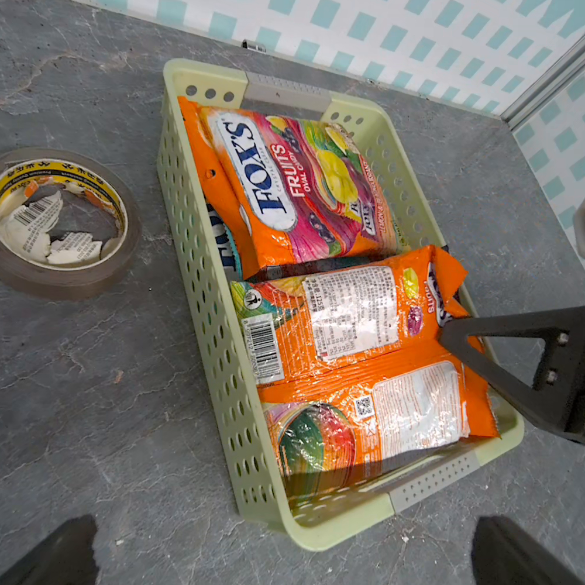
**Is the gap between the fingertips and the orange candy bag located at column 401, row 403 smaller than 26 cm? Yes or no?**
Yes.

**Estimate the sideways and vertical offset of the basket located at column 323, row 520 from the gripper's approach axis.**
2.2 cm to the right and 8.6 cm down.

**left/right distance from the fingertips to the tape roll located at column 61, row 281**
13.5 cm to the left.

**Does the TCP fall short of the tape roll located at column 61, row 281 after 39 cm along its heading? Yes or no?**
No.

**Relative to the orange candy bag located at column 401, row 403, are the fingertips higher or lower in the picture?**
Lower.

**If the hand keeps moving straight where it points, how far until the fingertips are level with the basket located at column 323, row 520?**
~7.3 cm.

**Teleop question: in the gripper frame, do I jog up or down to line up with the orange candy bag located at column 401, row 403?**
Down.

